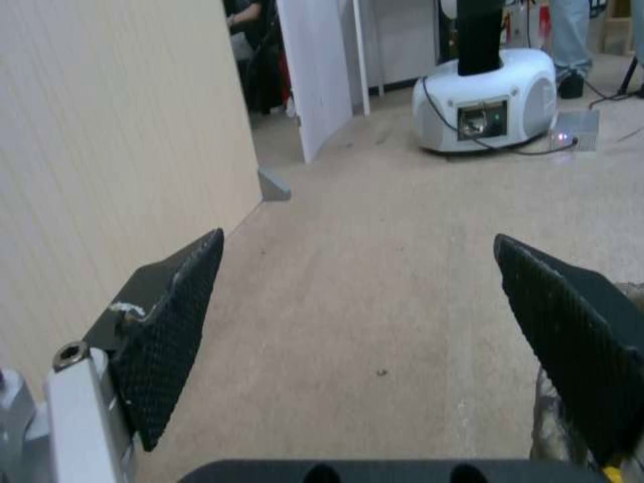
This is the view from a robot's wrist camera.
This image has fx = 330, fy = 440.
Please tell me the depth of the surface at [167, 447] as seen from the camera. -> roughly 58.3 centimetres
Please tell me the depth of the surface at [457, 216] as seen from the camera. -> roughly 95.1 centimetres
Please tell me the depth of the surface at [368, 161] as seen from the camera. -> roughly 146.7 centimetres
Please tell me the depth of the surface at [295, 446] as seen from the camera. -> roughly 52.6 centimetres
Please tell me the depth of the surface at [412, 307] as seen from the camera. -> roughly 71.0 centimetres
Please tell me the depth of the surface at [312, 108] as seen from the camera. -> roughly 170.4 centimetres
